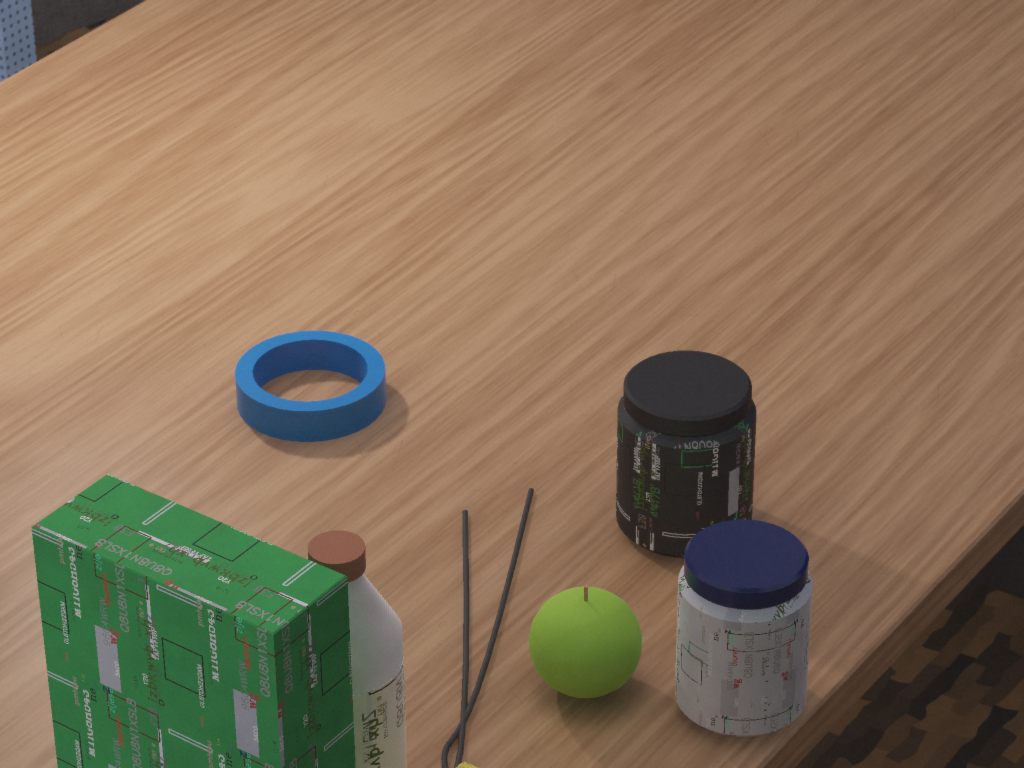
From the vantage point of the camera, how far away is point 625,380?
1.899 metres

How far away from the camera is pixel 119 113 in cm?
241.7

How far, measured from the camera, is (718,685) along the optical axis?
5.745ft

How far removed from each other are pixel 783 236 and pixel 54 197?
1.765ft

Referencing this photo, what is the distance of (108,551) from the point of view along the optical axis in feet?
5.112

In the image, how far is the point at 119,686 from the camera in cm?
159.5

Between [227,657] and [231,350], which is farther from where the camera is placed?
[231,350]

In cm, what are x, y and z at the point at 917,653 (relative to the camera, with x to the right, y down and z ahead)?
(42.9, 28.5, 329.7)

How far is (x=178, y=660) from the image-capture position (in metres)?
1.555

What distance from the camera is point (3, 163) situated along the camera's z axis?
2.351 metres

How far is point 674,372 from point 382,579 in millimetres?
218

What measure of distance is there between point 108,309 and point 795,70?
620 mm

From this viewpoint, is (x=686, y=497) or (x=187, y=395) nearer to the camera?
(x=686, y=497)

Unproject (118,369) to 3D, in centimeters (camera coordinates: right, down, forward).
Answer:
(-26.6, -1.0, 210.6)

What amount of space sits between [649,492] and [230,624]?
17.36 inches

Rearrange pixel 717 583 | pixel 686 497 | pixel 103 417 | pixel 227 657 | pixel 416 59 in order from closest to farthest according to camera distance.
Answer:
pixel 227 657 → pixel 717 583 → pixel 686 497 → pixel 103 417 → pixel 416 59

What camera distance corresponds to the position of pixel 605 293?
218.6 centimetres
